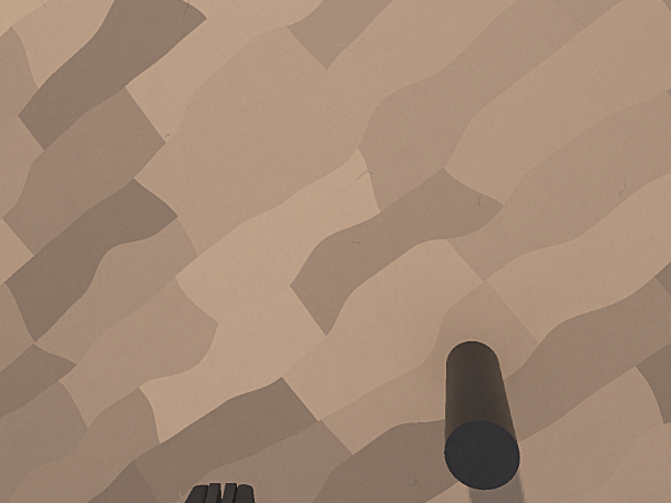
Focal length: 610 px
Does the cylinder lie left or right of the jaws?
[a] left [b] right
[b]
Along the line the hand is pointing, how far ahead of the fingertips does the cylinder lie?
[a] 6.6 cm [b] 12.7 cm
[a]
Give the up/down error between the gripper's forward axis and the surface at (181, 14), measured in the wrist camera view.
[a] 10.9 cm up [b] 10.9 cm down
[a]
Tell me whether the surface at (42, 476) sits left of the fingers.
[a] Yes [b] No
[a]
